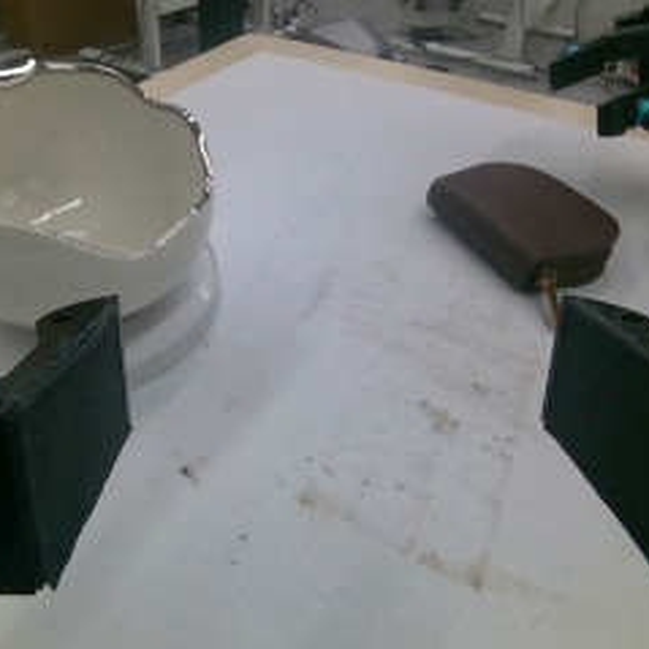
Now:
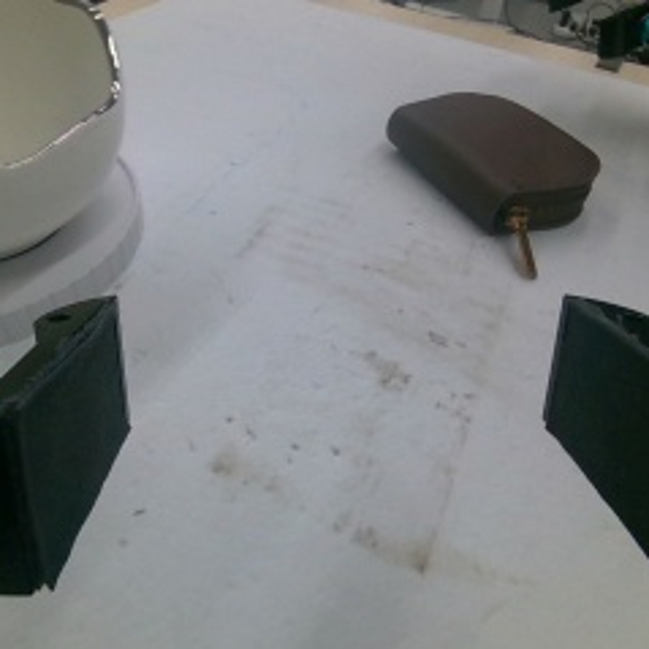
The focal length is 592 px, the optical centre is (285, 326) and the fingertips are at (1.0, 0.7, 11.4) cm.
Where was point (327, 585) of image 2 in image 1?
[400, 598]
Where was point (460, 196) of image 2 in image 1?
[494, 258]
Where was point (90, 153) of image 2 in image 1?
[191, 240]
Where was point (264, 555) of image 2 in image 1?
[347, 573]
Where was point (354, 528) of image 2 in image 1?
[419, 551]
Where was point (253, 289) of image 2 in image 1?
[320, 345]
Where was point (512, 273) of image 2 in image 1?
[544, 328]
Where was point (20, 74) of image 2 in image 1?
[123, 167]
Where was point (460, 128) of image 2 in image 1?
[493, 198]
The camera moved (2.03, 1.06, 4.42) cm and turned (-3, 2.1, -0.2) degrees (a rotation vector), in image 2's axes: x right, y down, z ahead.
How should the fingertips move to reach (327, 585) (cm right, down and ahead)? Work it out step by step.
Same point in image 1: (400, 598)
Lens distortion: small
With the camera's turn undone = (400, 598) rotated by (3, -2.1, 0.2) degrees = (374, 560)
Parallax in x = 374 - 327 = 47 px
Pixels from centre = 374 - 285 = 89 px
Depth = (focal length · move right - pixels from centre · move ahead) / parallax = (592 · 2.03 - 89 · 4.42) / 47 = (1201.76 - 393.38) / 47 = 808.38 / 47 = 17.2 cm
Right of the camera = (x - centre x) · depth / focal length = (327 - 285) · 17.2 / 592 = 1.2 cm
Down from the camera = (y - centre y) · depth / focal length = (585 - 326) · 17.2 / 592 = 7.5 cm
Offset = (right, down, depth) - fingertips = (1.2, 7.5, 17.2) - (1.0, 0.7, 11.4) = (0.2, 6.8, 5.8) cm
Between the fingers? no
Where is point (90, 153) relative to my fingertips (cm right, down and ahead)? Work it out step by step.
Same point in image 1: (191, 240)
Lens distortion: small
With the camera's turn undone = (191, 240) rotated by (3, -2.1, 0.2) degrees = (168, 207)
Parallax in x = 168 - 90 = 78 px
Pixels from centre = 168 - 285 = -117 px
Depth = (focal length · move right - pixels from centre · move ahead) / parallax = (592 · 2.03 - (-117) · 4.42) / 78 = (1201.76 - (-517.14)) / 78 = 1718.9 / 78 = 22.0 cm
Right of the camera = (x - centre x) · depth / focal length = (90 - 285) · 22.0 / 592 = -7.2 cm
Down from the camera = (y - centre y) · depth / focal length = (153 - 326) · 22.0 / 592 = -6.4 cm
Offset = (right, down, depth) - fingertips = (-7.2, -6.4, 22.0) - (1.0, 0.7, 11.4) = (-8.2, -7.1, 10.6) cm
Between the fingers? no
